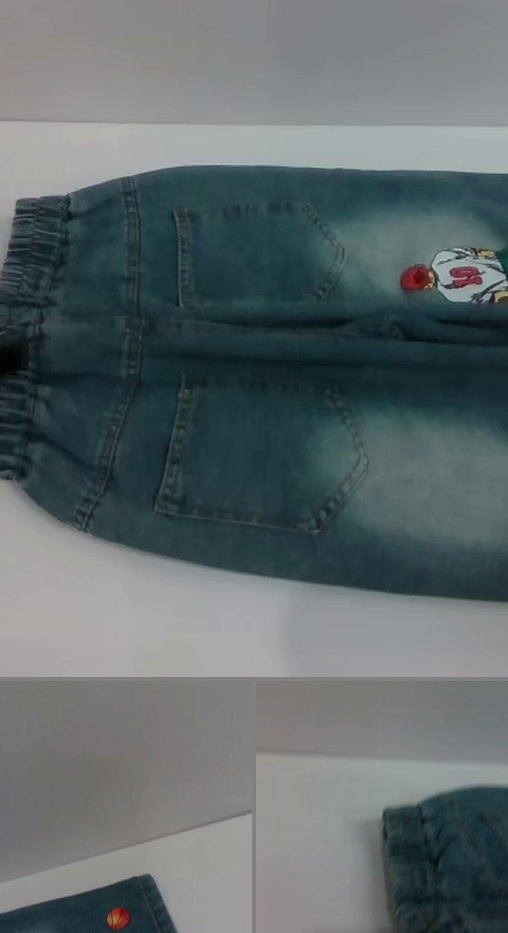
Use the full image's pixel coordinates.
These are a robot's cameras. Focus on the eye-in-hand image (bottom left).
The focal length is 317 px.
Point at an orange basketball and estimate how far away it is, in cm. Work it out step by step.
Location: (118, 918)
Endpoints: (107, 918), (130, 918)
Size in pixels = 130 - 107 = 23 px
Actual size ~ 2.8 cm
Depth = focal length * actual size / size in pixels = 317 * 2.8 / 23 = 38.6 cm
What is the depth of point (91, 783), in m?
0.401
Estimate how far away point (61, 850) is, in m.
0.469
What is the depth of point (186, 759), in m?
0.400
